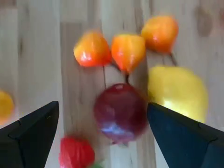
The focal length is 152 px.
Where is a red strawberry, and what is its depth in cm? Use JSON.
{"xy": [76, 151], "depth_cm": 12.7}
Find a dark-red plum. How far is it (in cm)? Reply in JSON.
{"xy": [121, 112], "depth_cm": 11.1}
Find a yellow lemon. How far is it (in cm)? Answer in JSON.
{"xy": [178, 93], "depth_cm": 11.5}
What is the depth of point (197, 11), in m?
0.162
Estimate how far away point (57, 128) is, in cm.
14.8
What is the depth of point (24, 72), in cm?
15.2
